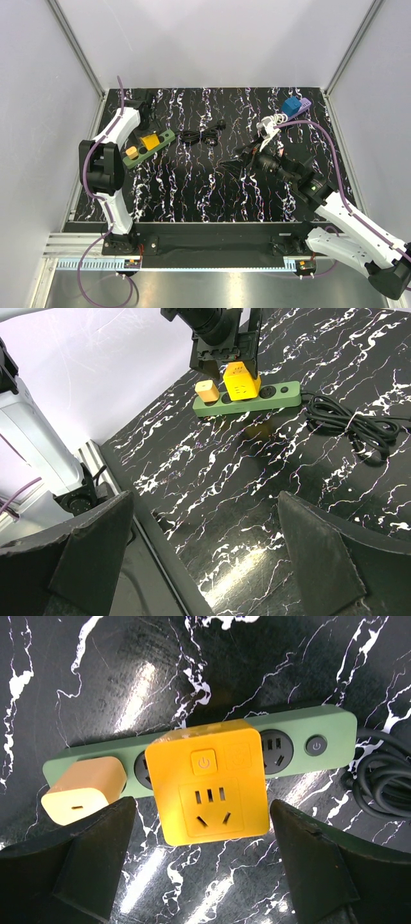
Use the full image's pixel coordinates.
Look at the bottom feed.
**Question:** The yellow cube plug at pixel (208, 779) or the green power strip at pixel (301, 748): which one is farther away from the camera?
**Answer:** It would be the green power strip.

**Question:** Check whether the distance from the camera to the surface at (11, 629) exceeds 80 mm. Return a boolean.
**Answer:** true

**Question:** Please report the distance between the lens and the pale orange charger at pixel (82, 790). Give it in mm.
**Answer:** It's about 153 mm away.

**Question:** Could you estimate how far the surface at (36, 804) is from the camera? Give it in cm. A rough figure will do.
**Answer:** It's roughly 25 cm from the lens.

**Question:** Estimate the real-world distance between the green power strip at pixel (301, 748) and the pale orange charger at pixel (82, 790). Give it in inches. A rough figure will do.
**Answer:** My estimate is 6 in.

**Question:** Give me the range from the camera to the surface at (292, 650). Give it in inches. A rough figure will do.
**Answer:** 7 in or so.

